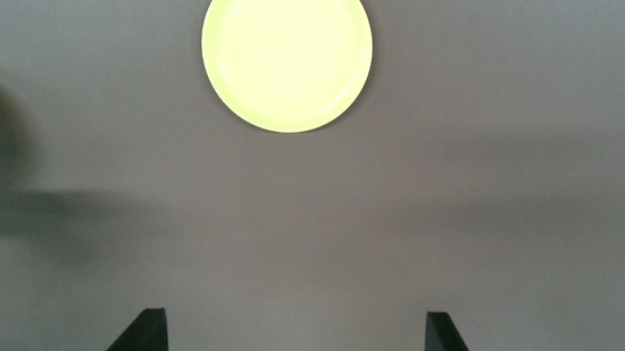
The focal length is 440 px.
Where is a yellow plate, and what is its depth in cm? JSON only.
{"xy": [286, 43], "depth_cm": 48.9}
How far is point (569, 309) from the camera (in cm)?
56.1
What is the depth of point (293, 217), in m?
0.539
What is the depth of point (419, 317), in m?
0.566
